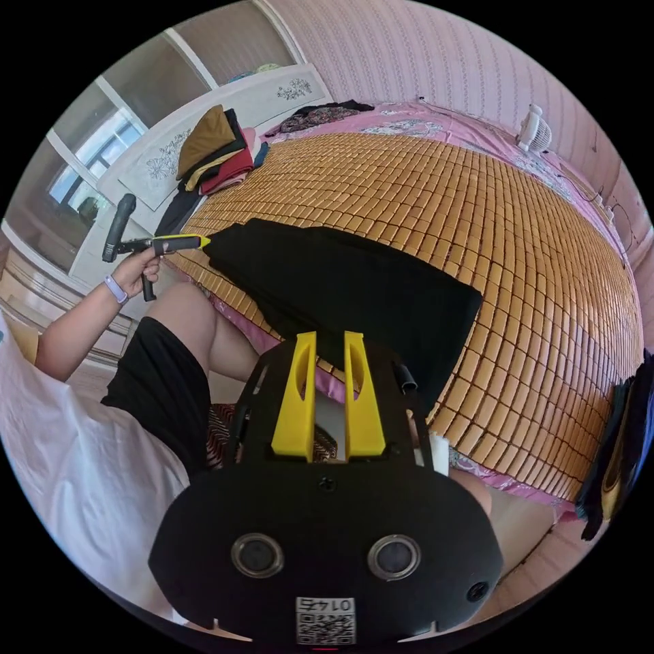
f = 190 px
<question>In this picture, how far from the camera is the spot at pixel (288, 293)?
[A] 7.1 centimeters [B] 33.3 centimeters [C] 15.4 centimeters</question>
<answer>[B]</answer>
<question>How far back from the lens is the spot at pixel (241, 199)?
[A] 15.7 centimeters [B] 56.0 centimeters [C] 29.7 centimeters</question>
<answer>[B]</answer>
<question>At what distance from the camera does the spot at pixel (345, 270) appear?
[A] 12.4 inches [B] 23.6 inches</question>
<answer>[A]</answer>
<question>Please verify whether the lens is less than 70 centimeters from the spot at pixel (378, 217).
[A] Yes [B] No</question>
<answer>[A]</answer>
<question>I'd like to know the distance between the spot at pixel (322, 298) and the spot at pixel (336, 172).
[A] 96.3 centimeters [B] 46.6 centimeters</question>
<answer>[B]</answer>
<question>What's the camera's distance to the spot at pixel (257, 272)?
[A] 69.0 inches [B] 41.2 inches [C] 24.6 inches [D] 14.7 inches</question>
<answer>[D]</answer>
